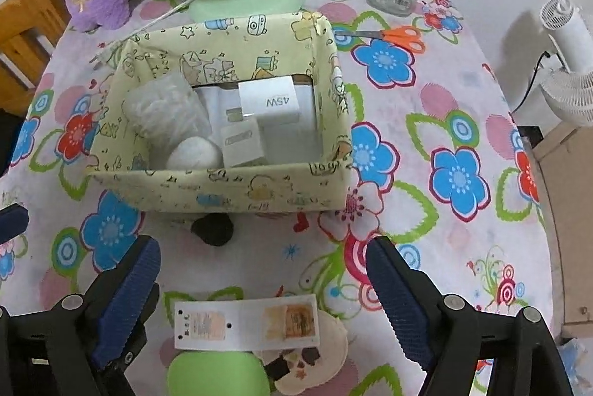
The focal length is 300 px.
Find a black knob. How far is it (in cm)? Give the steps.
Pixel: (213, 229)
Edges: (201, 217), (230, 239)
Span in pixels = √((230 − 201)² + (239 − 217)²) = 36 px
True span ≈ 3.5 cm
Depth = focal length × true span / span in pixels = 300 × 3.5 / 36 = 29.2 cm
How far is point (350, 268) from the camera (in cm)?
25.1
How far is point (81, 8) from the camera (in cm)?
38.1
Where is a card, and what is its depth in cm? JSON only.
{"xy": [246, 321], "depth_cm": 21.5}
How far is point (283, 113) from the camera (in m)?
0.288
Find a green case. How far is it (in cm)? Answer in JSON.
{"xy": [217, 385], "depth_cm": 20.8}
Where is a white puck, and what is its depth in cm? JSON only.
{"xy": [193, 154], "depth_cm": 27.7}
